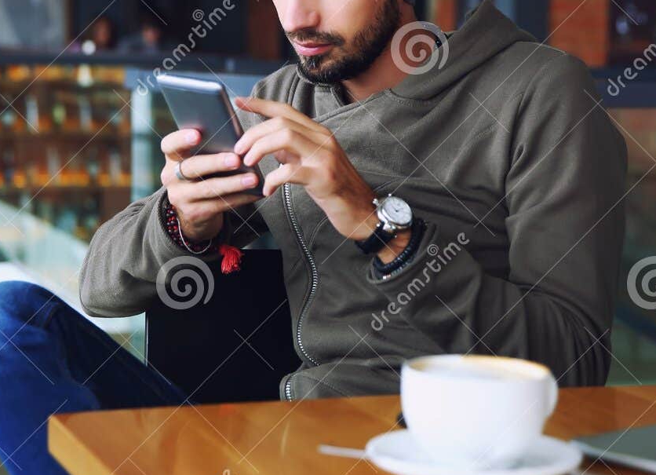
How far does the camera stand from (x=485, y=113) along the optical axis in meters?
1.55

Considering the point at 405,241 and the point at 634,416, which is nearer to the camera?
the point at 634,416

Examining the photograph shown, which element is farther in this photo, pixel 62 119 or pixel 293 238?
pixel 62 119

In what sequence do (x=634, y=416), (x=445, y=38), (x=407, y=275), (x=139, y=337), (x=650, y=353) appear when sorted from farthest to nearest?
1. (x=650, y=353)
2. (x=139, y=337)
3. (x=445, y=38)
4. (x=407, y=275)
5. (x=634, y=416)

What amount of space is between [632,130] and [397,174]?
178 cm

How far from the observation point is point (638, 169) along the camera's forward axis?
3.44m

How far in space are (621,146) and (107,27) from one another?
32.0ft

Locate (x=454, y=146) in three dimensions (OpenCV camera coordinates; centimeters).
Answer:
(14, -10, 156)

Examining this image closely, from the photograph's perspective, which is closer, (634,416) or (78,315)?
(634,416)

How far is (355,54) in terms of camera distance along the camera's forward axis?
1609 millimetres

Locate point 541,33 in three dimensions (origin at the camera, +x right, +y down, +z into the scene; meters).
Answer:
(1.18, -1.13, 7.57)

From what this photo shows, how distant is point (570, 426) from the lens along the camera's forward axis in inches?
41.2

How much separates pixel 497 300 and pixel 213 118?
0.33 meters

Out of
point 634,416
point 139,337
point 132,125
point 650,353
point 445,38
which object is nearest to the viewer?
point 634,416

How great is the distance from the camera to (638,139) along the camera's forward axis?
3.29 m

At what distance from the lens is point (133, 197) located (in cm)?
428

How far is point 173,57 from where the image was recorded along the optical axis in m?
3.78

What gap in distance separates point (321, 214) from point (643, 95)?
6.04 feet

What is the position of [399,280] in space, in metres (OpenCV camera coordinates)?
(0.07, 0.04, 1.31)

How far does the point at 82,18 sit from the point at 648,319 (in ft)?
31.9

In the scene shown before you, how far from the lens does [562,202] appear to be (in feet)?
4.71

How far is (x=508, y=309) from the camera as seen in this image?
136 centimetres

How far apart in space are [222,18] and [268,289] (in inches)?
479
